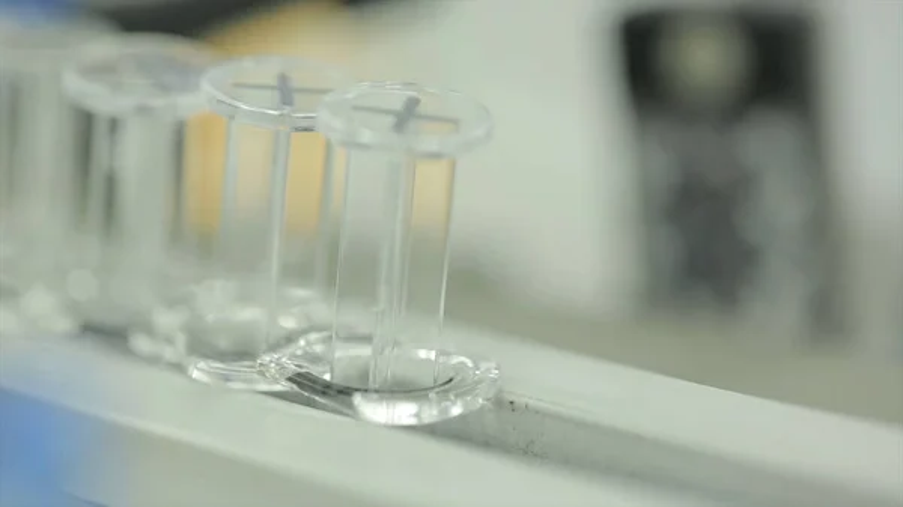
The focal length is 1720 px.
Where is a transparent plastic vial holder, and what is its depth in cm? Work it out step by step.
Position in the image: (393, 261)
Edges: (381, 423), (402, 86)
Size in pixels = √((402 - 381)² + (423 - 86)²) = 338 px
Actual size ≈ 3.2 cm
Depth = focal length · actual size / size in pixels = 1720 · 3.2 / 338 = 16.3 cm
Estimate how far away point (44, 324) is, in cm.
17.3
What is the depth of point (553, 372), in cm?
16.7
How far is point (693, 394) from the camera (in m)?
0.164
